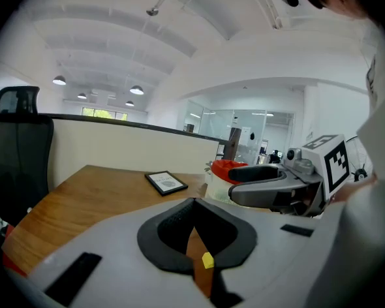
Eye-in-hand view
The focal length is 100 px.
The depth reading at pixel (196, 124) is 4.2 metres.
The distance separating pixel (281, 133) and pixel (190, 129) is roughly 3.3 metres.
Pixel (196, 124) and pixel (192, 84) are 1.9 metres apart.
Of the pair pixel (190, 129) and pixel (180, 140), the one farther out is pixel (190, 129).
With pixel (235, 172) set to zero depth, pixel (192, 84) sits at 2.3 metres.
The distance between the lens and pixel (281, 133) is 2.8 metres.
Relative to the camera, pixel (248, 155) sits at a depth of 3.2 metres.
